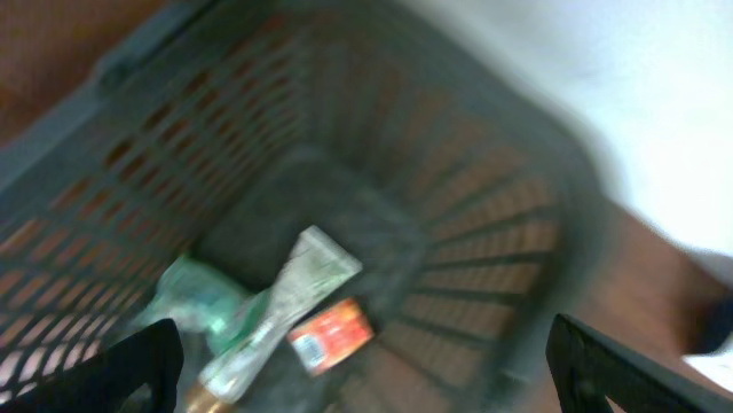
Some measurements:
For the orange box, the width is 5.5 cm.
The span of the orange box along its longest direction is 8.0 cm.
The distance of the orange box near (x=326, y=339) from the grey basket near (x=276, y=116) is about 24.3 cm.
